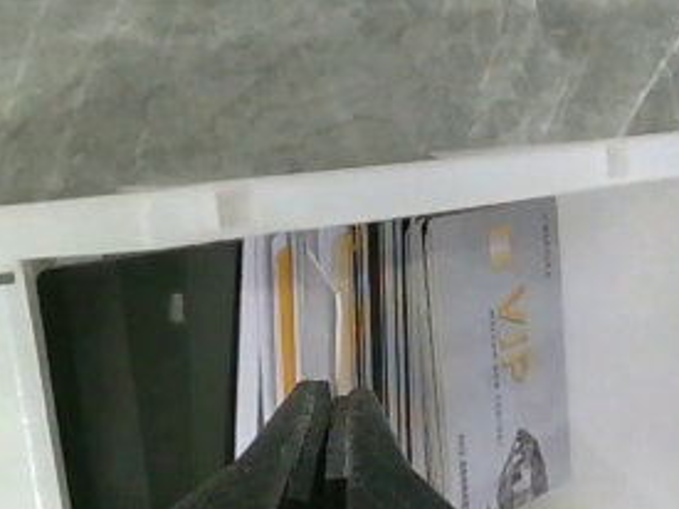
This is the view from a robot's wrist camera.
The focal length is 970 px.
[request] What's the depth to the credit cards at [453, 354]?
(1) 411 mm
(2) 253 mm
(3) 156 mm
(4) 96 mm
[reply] 2
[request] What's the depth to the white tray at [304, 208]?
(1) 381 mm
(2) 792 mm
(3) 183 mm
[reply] 3
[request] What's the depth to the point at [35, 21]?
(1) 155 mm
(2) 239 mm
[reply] 2
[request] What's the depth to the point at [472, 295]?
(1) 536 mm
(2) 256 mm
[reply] 2
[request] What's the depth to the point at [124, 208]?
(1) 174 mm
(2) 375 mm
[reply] 1
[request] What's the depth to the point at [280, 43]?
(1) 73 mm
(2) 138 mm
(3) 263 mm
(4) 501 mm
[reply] 3
